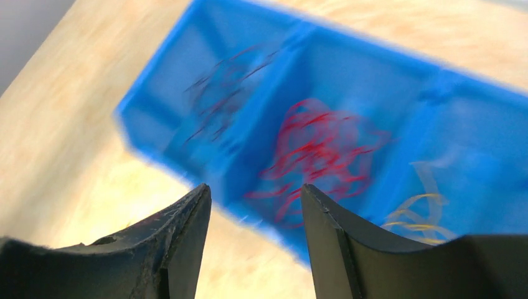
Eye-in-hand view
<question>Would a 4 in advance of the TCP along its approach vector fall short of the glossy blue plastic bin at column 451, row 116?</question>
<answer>Yes</answer>
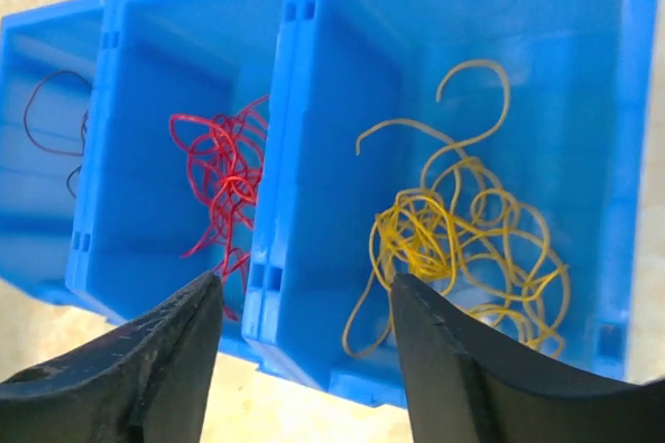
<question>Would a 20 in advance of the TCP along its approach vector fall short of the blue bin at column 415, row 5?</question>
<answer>No</answer>
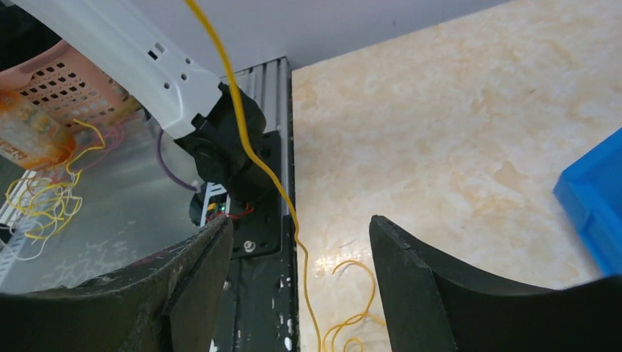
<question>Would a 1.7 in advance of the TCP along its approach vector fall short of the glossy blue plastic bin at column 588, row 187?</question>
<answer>Yes</answer>
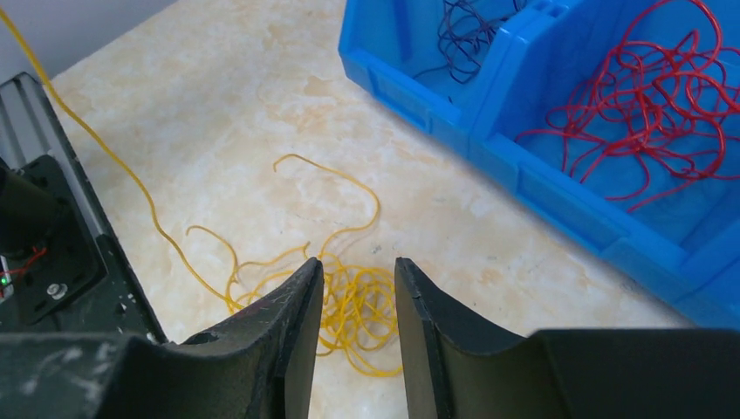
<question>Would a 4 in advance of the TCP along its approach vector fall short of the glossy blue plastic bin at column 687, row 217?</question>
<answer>No</answer>
